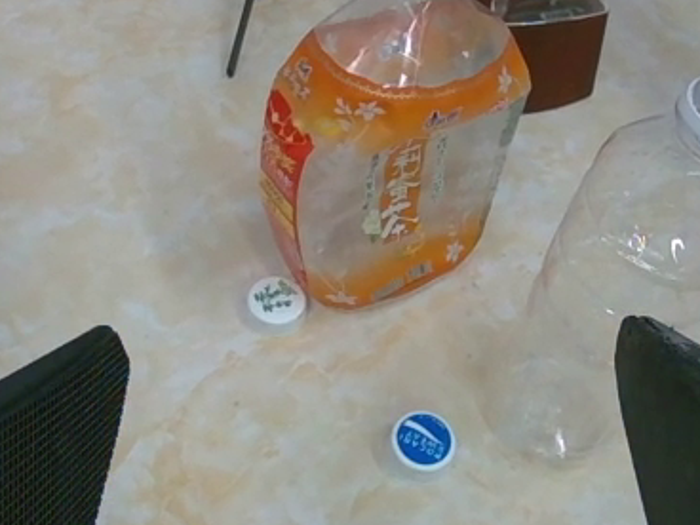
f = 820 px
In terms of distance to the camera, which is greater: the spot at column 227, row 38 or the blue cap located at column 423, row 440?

The spot at column 227, row 38

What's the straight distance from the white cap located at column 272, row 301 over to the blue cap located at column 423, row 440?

About 10.2 cm

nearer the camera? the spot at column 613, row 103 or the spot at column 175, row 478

The spot at column 175, row 478

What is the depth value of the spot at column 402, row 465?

About 37.6 cm

